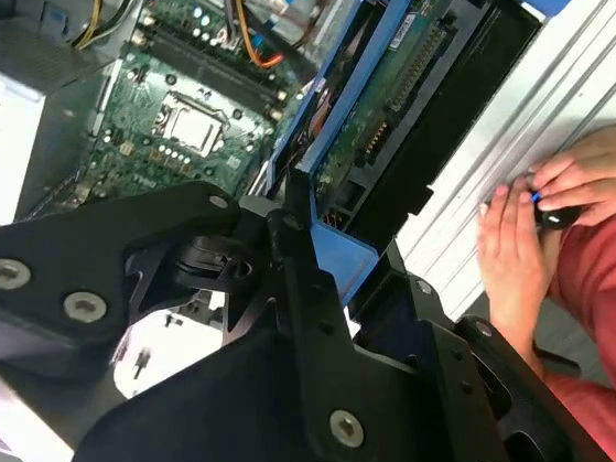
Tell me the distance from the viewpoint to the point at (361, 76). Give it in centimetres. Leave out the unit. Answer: 14.9
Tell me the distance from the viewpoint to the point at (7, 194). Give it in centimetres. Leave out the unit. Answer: 35.6
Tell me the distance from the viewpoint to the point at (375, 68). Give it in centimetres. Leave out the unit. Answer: 14.4
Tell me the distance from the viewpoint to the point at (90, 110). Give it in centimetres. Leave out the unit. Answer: 45.2
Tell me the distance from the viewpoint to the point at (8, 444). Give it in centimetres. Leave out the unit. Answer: 6.8
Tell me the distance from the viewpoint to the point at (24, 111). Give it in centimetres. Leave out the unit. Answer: 32.3
